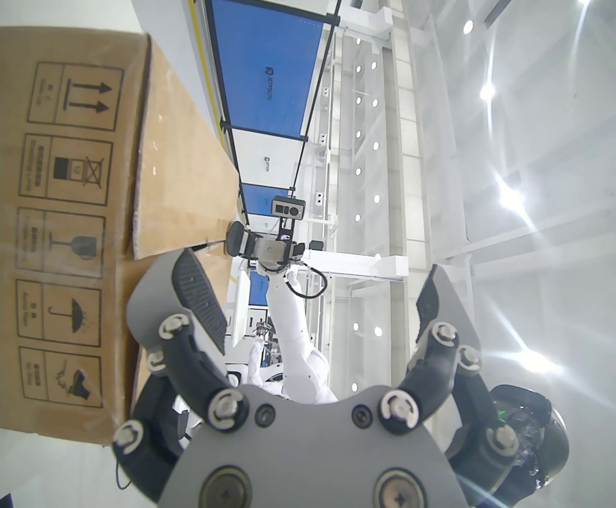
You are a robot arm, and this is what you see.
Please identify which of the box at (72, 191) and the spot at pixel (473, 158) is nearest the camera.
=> The box at (72, 191), I think.
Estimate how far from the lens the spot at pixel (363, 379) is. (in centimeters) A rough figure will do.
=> The depth is 603 cm.
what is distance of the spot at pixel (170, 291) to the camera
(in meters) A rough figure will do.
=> It's 0.08 m away.
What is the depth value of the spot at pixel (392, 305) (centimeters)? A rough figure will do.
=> Somewhere near 557 cm.
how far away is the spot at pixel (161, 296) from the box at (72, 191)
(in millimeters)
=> Estimated: 46 mm.
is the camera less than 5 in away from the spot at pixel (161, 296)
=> Yes
